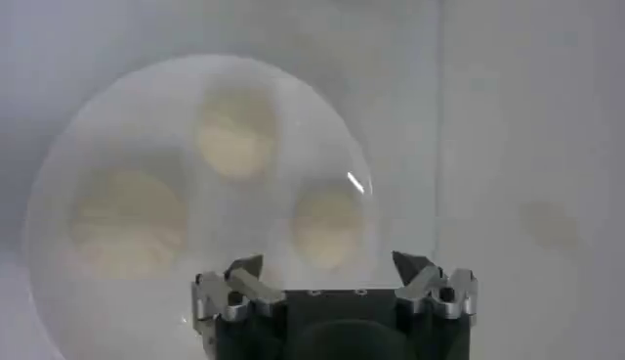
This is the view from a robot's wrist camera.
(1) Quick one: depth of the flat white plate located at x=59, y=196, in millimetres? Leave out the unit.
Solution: 231
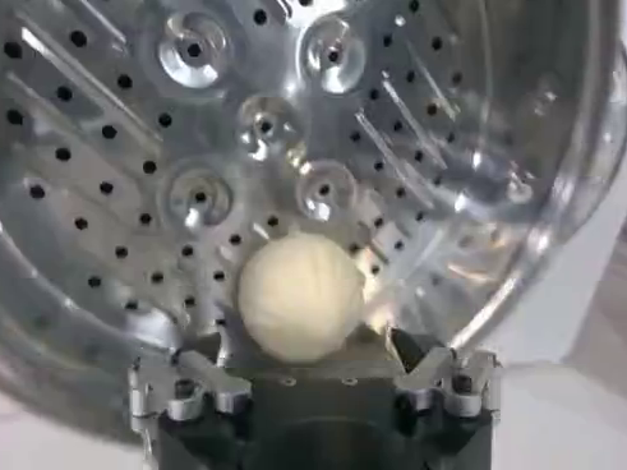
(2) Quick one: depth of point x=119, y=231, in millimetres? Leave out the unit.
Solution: 210
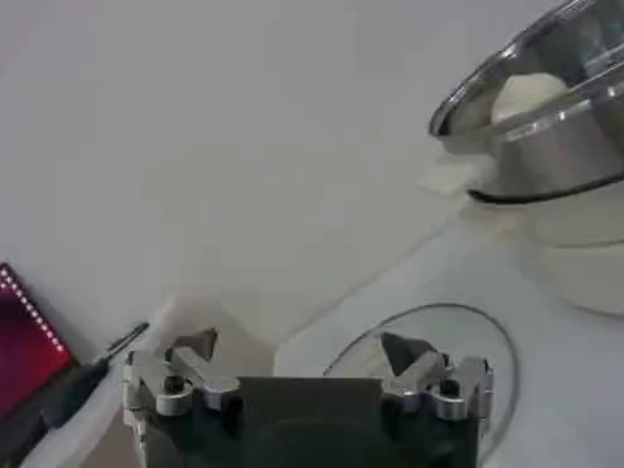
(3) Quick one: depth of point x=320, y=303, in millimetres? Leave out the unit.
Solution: 783
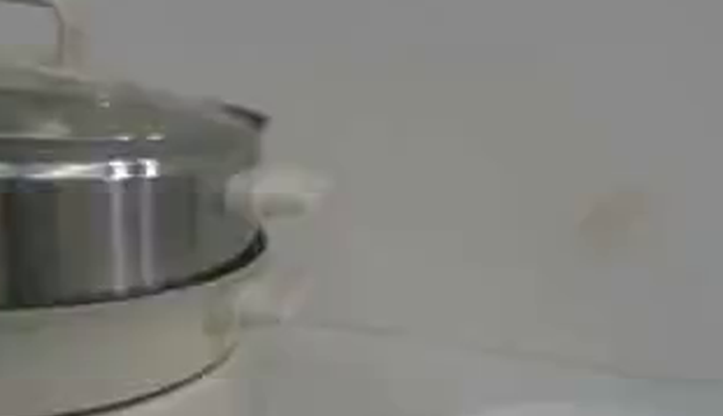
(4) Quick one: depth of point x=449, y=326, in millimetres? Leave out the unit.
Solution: 715
